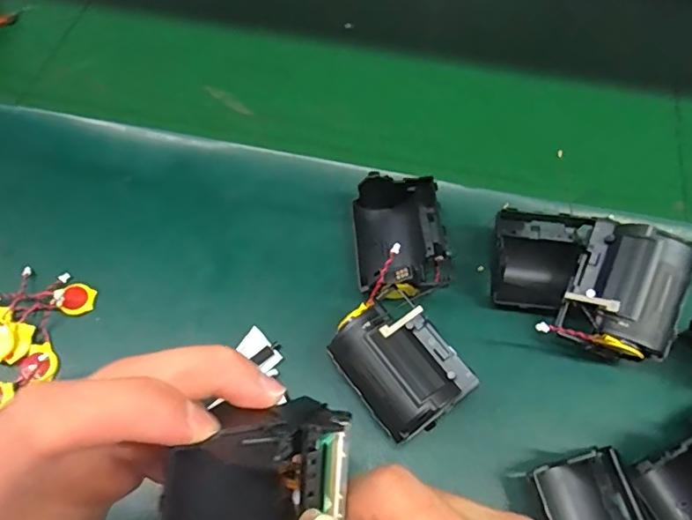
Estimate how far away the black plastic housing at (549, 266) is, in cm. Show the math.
Edges: (493, 238), (589, 238)
True size ≈ 5.8 cm
Size in pixels = 589 - 493 = 96 px
Focal length ≈ 530 px
Depth = focal length × true size / size in pixels = 530 × 5.8 / 96 = 32.0 cm
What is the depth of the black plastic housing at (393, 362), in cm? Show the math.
Edges: (350, 320), (434, 426)
True size ≈ 7.3 cm
Size in pixels = √((434 - 350)² + (426 - 320)²) = 135 px
Depth = focal length × true size / size in pixels = 530 × 7.3 / 135 = 28.7 cm
